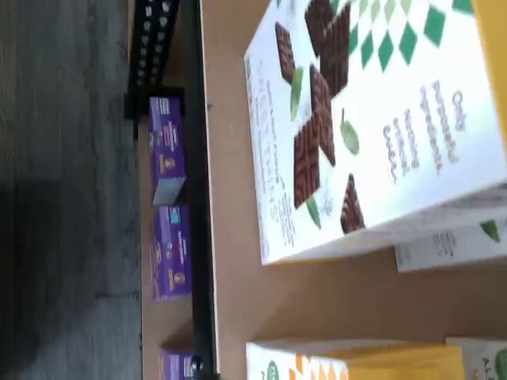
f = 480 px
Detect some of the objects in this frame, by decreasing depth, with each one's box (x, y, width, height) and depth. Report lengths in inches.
purple box: [149, 97, 37, 108]; 30.0 in
purple box: [150, 205, 42, 94]; 28.6 in
white and yellow box: [395, 218, 112, 54]; 9.6 in
white and yellow box: [244, 0, 263, 264]; 6.4 in
white and yellow box: [246, 340, 218, 40]; 6.3 in

